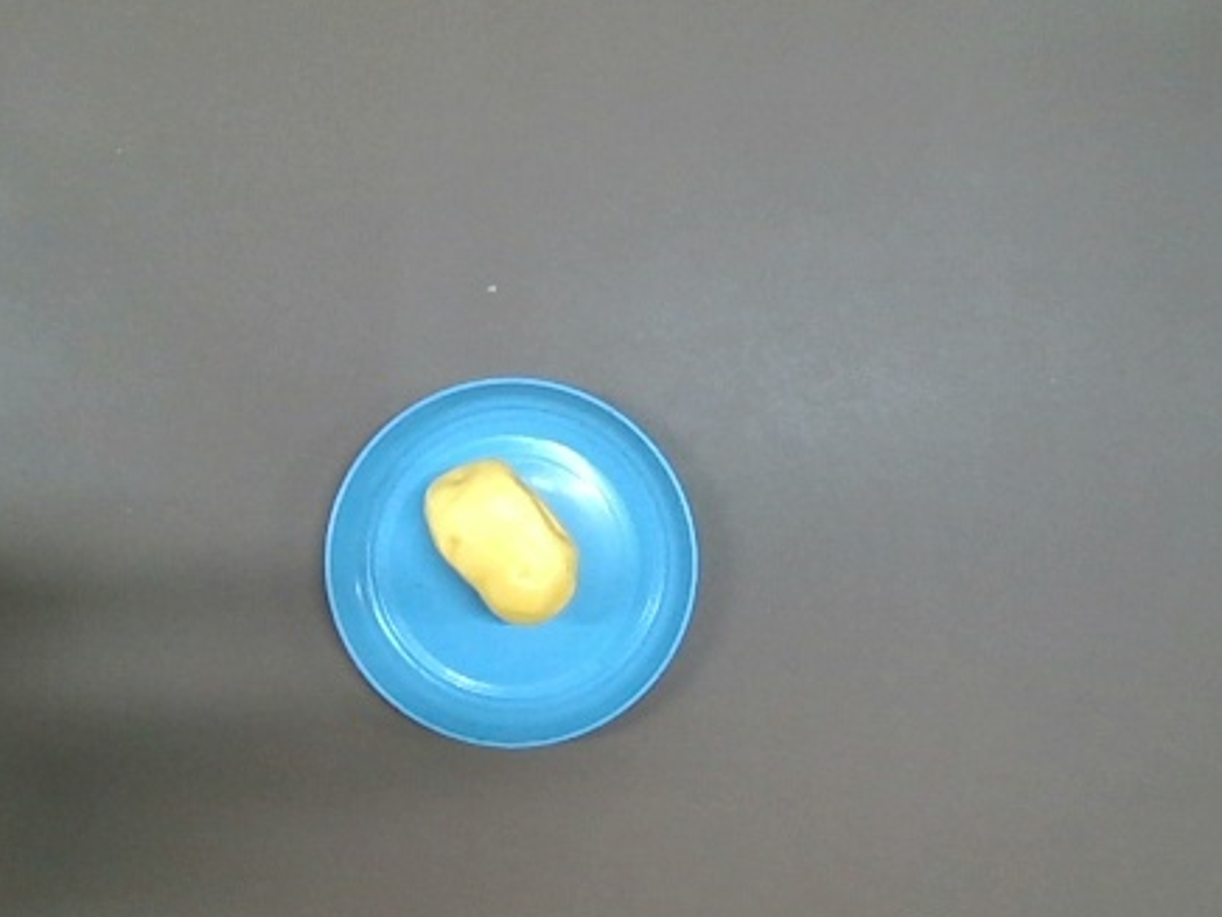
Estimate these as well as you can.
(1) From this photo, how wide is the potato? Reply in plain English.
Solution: A grasp on the potato requires a jaw opening of about 2.2 inches.
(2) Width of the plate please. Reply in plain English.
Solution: The width of the plate is 7.7 inches.
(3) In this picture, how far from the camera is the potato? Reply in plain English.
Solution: From the viewpoint of this photo, the potato is 21.4 inches away.
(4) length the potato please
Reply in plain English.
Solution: In real life, the potato is about 3.7 inches long.
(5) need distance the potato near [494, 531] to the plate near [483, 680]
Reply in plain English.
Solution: A straight line from the potato near [494, 531] to the plate near [483, 680] would be 3.8 inches long.
